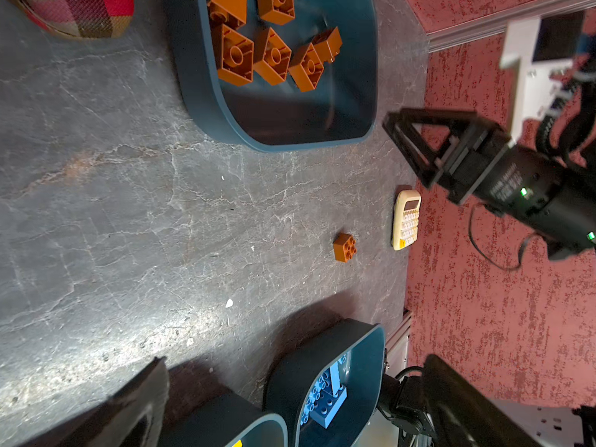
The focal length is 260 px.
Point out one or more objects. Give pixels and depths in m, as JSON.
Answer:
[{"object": "cream calculator", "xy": [406, 220], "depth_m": 0.602}]

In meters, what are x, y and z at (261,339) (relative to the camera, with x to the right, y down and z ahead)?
(-0.044, 0.132, 0.315)

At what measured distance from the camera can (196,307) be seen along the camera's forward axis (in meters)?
0.242

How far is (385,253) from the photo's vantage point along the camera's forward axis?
0.595 meters

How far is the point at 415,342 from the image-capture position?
0.818 m

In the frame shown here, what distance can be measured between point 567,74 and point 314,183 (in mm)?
251

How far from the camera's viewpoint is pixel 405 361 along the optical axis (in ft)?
2.717

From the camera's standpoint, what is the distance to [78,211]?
0.553ft

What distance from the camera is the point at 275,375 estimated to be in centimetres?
32.5

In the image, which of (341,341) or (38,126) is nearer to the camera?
(38,126)

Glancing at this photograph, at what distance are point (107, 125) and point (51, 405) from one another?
17.8cm

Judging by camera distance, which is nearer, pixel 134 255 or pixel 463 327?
pixel 134 255

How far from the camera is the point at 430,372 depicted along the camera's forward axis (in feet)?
0.293

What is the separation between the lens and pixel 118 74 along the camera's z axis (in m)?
0.177

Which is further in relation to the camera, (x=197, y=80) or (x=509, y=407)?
(x=509, y=407)

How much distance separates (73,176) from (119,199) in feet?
0.093

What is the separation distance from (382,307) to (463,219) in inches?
12.99

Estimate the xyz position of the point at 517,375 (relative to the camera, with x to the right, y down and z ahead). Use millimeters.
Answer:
(552, 358, 654)
